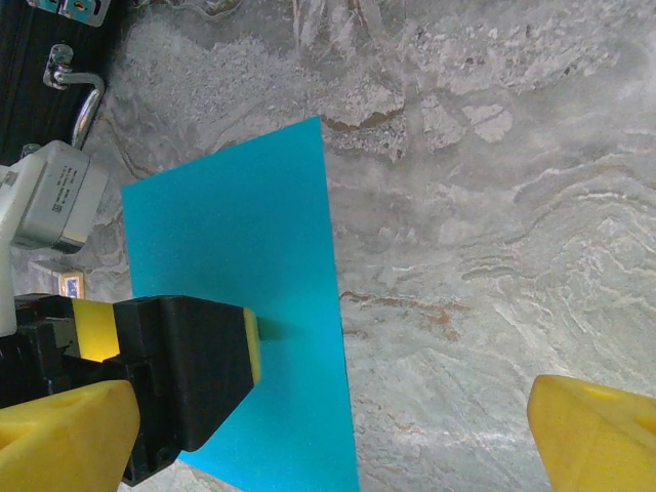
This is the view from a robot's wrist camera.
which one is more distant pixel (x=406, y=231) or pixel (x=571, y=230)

pixel (x=406, y=231)

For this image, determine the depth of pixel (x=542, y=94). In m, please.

0.121 meters

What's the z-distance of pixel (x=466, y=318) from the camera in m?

0.142 meters

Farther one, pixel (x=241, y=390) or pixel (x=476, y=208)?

pixel (x=241, y=390)

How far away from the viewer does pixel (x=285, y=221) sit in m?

0.194 meters

